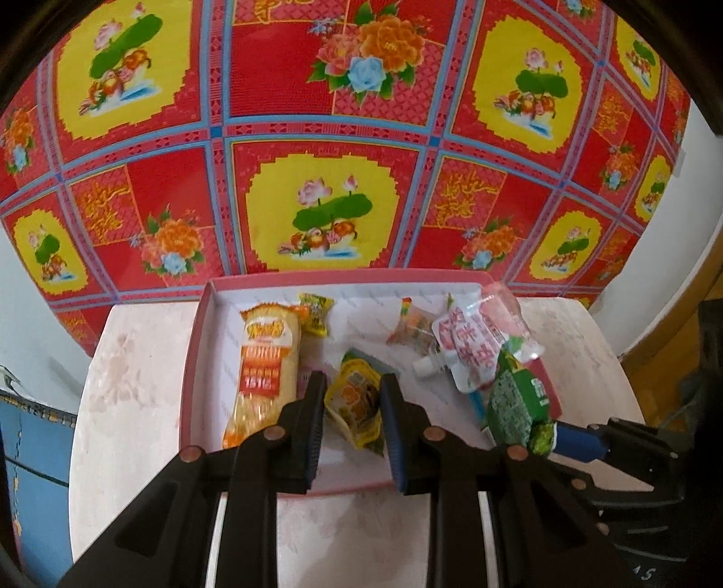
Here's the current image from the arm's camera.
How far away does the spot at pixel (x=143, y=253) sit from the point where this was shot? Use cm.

From where the picture was taken, the spot at pixel (x=143, y=253) is about 18.7 cm away.

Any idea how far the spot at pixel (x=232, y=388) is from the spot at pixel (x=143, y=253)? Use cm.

The real-world distance between the spot at pixel (x=232, y=388) and the spot at pixel (x=143, y=253) is approximately 14.1 cm.

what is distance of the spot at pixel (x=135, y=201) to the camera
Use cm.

The camera sees the spot at pixel (x=135, y=201) at a depth of 15.0 cm.

